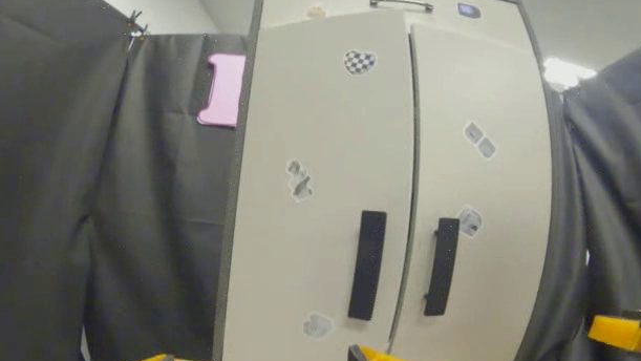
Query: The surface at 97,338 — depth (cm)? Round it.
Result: 73cm.
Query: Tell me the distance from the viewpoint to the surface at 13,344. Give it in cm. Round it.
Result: 46cm.
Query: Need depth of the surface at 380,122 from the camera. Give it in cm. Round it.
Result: 42cm.
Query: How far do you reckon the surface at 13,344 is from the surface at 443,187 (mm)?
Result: 1000mm.
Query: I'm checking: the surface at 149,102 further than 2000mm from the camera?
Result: Nope.
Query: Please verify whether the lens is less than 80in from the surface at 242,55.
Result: Yep.
